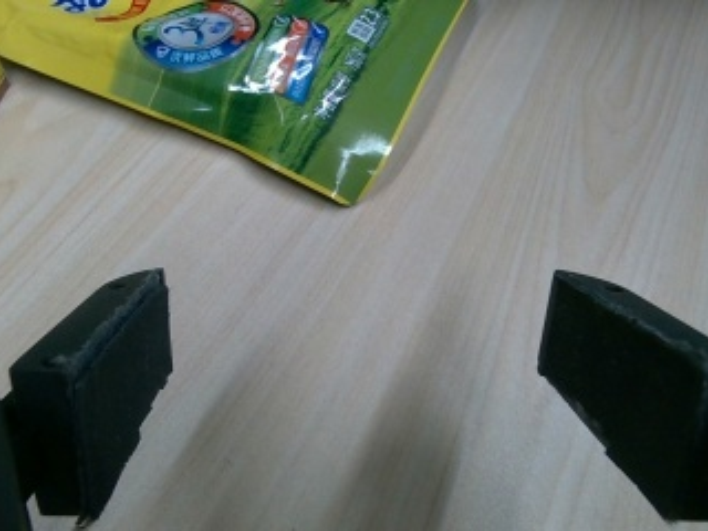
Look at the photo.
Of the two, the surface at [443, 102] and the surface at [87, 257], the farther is the surface at [443, 102].
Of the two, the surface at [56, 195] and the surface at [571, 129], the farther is the surface at [571, 129].
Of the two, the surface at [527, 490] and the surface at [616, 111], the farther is the surface at [616, 111].
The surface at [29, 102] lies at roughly 16.1 centimetres from the camera.
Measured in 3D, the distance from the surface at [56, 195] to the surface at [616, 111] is 20.9 centimetres.
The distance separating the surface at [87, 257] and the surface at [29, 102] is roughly 7.2 centimetres.
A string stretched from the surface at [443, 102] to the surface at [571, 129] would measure 5.0 centimetres.
